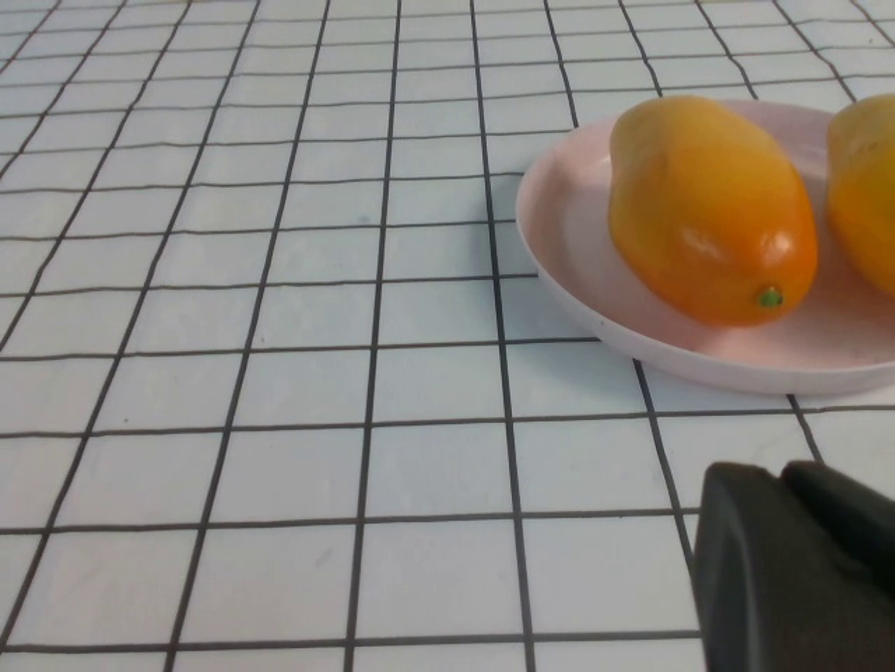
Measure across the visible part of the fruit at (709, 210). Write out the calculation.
Actual size ≈ 7.0 cm
Edges: (609, 210), (811, 210)
Size in pixels = 811 − 609 = 202 px
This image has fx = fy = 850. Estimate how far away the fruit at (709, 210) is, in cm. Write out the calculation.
Distance from the camera = focal length × actual size / size in pixels = 850 × 7.0 / 202 = 29.5 cm
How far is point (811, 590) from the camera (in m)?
0.077
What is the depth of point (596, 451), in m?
0.281
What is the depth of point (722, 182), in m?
0.289
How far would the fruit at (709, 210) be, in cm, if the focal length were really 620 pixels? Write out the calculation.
Distance from the camera = focal length × actual size / size in pixels = 620 × 7.0 / 202 = 21.5 cm
